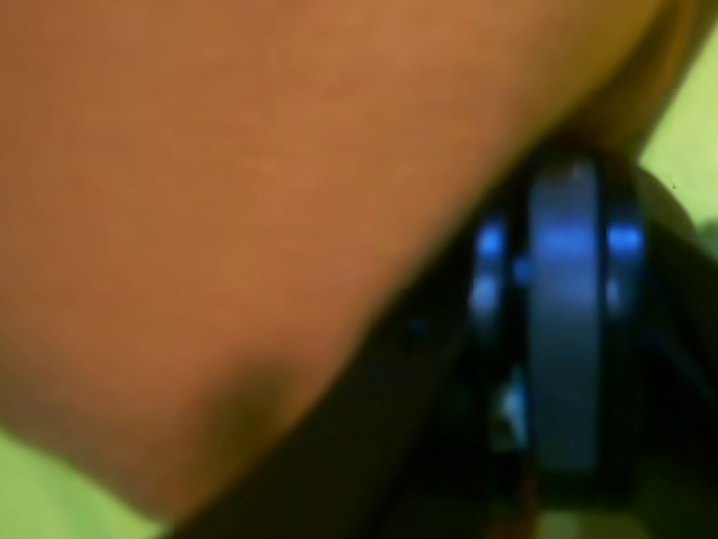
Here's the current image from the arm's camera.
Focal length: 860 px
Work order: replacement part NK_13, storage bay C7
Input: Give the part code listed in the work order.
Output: NK_13
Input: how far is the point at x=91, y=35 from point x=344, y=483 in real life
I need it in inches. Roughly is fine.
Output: 4
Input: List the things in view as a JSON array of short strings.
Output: ["large orange-brown surface", "dark object with shiny bluish-grey parts", "yellow-green background"]
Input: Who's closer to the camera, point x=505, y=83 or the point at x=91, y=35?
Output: point x=505, y=83
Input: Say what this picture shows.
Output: A very blurry close-up of a large orange-brown surface beside a dark object with shiny bluish-grey parts, against a yellow-green background.
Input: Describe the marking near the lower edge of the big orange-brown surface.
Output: a blurry dark smudge
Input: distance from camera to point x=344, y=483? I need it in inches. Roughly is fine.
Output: 3
